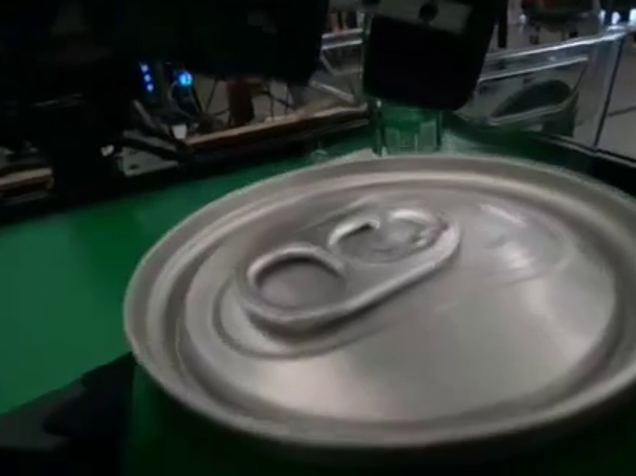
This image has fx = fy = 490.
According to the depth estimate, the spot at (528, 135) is 40 centimeters from the camera.
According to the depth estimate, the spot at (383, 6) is 17 centimeters from the camera.
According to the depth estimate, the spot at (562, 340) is 8 centimeters from the camera.
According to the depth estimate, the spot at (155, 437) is 7 centimeters from the camera.
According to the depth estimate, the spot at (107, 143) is 45 centimeters from the camera.
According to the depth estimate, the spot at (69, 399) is 7 centimeters from the camera.
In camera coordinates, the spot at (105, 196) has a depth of 45 centimeters.
